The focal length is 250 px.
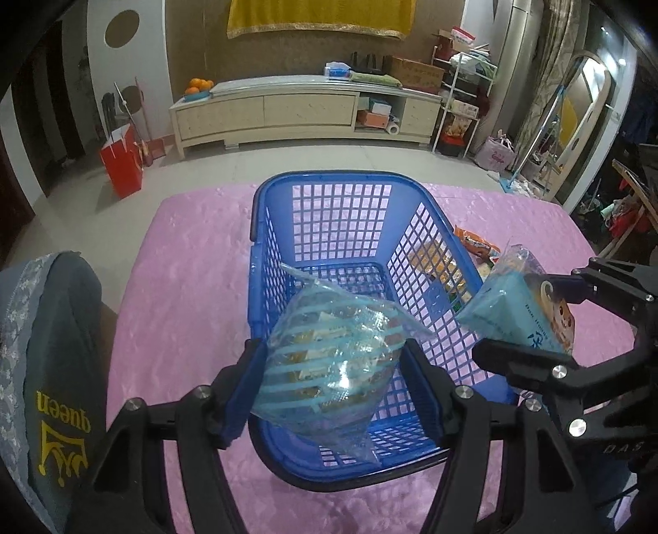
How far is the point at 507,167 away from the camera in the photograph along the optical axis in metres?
1.51

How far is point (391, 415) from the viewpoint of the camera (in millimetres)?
228

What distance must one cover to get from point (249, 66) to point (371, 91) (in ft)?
2.73

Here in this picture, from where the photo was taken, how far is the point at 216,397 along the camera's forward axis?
69mm

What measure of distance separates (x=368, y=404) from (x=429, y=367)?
0.03m

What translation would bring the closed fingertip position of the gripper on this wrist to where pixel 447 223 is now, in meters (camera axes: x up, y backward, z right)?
(0.084, -0.088, 0.109)

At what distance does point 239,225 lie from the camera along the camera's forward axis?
36.7cm

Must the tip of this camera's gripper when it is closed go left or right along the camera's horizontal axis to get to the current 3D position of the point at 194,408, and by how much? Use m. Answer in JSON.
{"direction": "left", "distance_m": 0.043}

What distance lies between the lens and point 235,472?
17.6 centimetres

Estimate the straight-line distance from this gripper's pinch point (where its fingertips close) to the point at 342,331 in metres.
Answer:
0.03

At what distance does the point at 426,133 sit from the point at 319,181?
166.3 cm

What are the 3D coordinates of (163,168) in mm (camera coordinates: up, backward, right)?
(678, -1218, -1059)

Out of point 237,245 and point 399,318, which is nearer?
point 399,318

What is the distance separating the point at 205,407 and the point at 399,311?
9.1 cm

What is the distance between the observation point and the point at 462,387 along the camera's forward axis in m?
0.07

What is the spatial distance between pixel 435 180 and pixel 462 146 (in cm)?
55.2

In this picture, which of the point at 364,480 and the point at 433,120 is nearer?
the point at 364,480

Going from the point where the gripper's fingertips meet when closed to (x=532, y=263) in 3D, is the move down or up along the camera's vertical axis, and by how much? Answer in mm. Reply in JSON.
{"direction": "up", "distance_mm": 42}

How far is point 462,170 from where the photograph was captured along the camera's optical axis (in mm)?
1457

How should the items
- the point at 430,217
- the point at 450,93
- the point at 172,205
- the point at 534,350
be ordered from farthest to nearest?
1. the point at 450,93
2. the point at 172,205
3. the point at 430,217
4. the point at 534,350

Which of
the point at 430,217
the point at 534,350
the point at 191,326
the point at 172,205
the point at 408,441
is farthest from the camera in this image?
the point at 172,205

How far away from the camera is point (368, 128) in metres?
1.42

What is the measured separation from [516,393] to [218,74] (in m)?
1.96

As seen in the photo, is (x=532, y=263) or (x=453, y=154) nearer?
(x=532, y=263)

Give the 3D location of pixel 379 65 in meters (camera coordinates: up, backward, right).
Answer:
(1.431, -1.246, 0.319)

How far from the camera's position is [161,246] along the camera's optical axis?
0.33m

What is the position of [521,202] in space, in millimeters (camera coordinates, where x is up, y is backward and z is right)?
(196, -515, 506)
